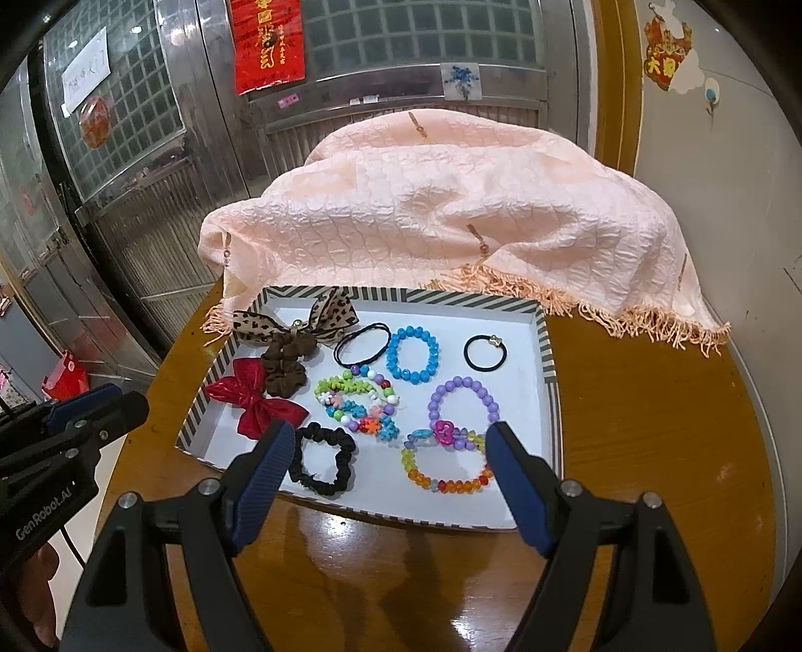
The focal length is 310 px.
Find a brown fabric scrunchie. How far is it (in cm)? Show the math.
Position in the image: (279, 360)
Opposite edges: (261, 355), (305, 369)
Apparent size = √((305 − 261)² + (369 − 355)²) = 46 px
Real size ≈ 4.7 cm
Depth = focal length × real size / apparent size = 310 × 4.7 / 46 = 31.7 cm
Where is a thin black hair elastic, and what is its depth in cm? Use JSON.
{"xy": [371, 327], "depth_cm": 34.0}
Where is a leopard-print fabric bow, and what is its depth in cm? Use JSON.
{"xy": [332, 313], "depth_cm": 32.9}
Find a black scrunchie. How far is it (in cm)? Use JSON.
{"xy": [335, 438], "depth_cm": 25.2}
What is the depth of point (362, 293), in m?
0.343
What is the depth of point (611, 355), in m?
0.277
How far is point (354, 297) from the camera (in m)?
0.351
